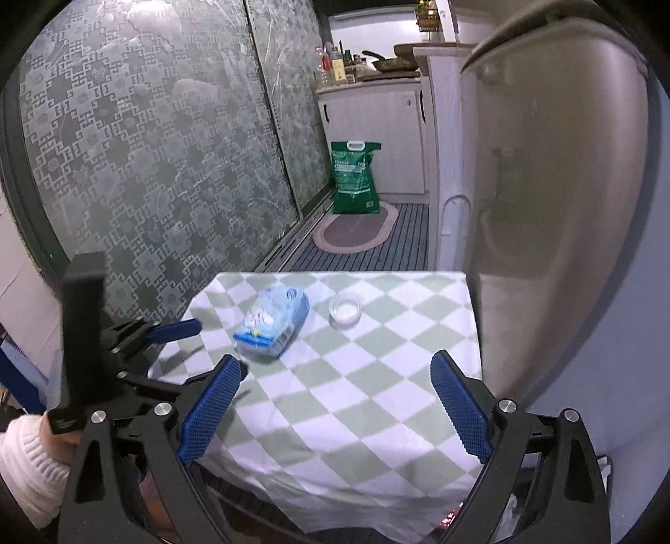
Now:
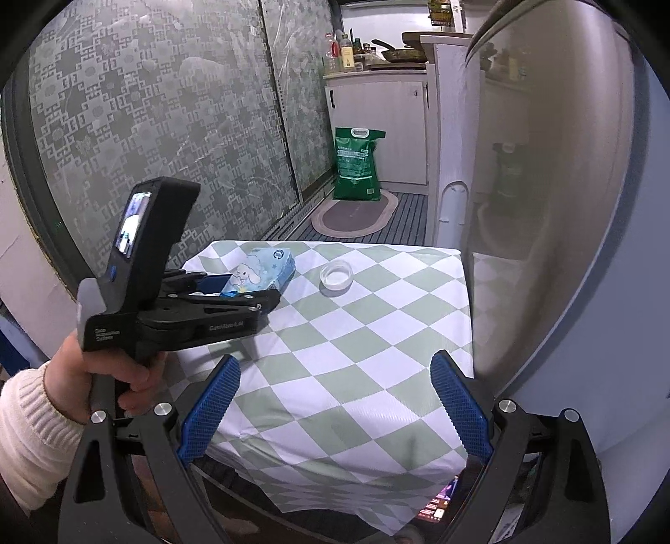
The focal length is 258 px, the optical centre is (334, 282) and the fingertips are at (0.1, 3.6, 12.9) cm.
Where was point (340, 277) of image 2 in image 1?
[349, 310]
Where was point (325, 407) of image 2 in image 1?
[345, 442]
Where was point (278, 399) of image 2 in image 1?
[299, 437]
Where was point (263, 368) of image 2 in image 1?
[282, 407]
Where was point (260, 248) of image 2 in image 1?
[271, 286]
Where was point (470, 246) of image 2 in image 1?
[475, 267]
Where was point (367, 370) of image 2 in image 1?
[382, 404]
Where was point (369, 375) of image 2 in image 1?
[385, 409]
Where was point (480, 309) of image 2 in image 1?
[489, 335]
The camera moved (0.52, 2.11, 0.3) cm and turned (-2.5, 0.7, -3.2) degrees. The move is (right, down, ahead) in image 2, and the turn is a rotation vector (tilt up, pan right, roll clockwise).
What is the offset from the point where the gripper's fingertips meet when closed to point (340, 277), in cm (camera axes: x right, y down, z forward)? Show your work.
In image 1: (349, 310)
Lens distortion: small
Without the rotation = (349, 310) rotated by (2.5, -0.7, 3.2) degrees = (345, 299)
Disparity in y = 299 - 277 = 22 px
Pixels from centre = 299 - 282 = 17 px
Depth = (focal length * move down - pixels from centre * move ahead) / disparity = (258 * 2.11 - 17 * 0.3) / 22 = (544.38 - 5.1) / 22 = 539.28 / 22 = 24.5 cm
Right of the camera = (x - centre x) * depth / focal length = (340 - 334) * 24.5 / 258 = 0.6 cm
Down from the camera = (y - centre y) * depth / focal length = (277 - 282) * 24.5 / 258 = -0.5 cm
From the fingertips = (right, down, depth) - fingertips = (0.6, -0.5, 24.5) - (0.1, 3.6, 12.9) = (0.5, -4.1, 11.6) cm
If I closed now, would that point be between the fingertips? no
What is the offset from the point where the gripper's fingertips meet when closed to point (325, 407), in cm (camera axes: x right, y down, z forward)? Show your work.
In image 1: (345, 442)
Lens distortion: too large to triangulate
Estimated depth: about 14.7 cm
Right of the camera: about -0.5 cm
Down from the camera: about 7.8 cm
From the fingertips = (right, down, depth) - fingertips = (-0.5, 7.8, 14.7) - (0.1, 3.6, 12.9) = (-0.6, 4.2, 1.8) cm
If I closed now, would that point be between the fingertips? no
